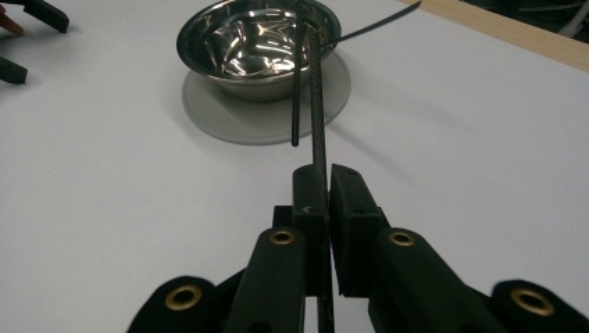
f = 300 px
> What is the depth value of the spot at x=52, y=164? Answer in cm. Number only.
24.3
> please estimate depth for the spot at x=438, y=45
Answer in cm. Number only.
32.1
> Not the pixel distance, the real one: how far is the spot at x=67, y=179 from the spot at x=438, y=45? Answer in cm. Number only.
37.0
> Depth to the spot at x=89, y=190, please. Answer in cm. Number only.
22.6
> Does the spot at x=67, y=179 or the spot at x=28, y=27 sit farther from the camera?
spot at x=28, y=27
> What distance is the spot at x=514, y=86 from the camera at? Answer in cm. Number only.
27.8
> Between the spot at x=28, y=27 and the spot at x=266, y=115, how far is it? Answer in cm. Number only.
35.3
